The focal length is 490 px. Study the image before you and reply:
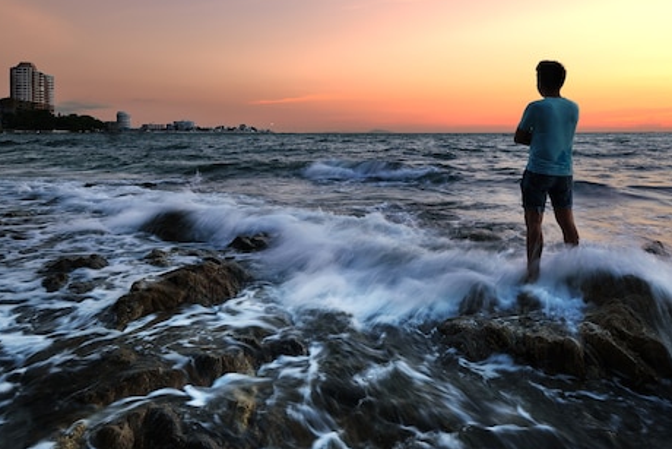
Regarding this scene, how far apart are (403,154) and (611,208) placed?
21386mm

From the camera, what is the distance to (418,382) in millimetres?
3328

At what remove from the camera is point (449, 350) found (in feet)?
12.7

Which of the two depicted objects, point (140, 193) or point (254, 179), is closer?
point (140, 193)

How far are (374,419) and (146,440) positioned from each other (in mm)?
1247

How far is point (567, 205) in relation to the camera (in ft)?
16.6

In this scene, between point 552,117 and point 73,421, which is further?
point 552,117

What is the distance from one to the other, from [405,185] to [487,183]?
8.69 feet

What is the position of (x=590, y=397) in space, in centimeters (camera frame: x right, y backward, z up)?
(173, -320, -117)

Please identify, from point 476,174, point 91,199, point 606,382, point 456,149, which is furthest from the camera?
point 456,149

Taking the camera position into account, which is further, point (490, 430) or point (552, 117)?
point (552, 117)

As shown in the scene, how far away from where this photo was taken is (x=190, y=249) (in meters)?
7.06

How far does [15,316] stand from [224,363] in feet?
7.25

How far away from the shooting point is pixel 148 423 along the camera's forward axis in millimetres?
2660

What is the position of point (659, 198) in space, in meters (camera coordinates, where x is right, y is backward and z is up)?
(8.10, -11.63, 0.66)

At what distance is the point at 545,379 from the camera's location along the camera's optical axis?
3407mm

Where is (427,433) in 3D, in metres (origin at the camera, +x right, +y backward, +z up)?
(0.53, -2.81, -1.21)

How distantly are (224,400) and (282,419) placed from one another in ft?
1.27

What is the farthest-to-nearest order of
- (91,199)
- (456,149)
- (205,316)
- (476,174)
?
(456,149) → (476,174) → (91,199) → (205,316)

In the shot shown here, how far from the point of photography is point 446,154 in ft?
101

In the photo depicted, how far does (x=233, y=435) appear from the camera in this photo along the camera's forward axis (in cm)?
268

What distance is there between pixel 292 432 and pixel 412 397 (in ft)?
2.72

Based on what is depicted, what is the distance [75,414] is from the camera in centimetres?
278
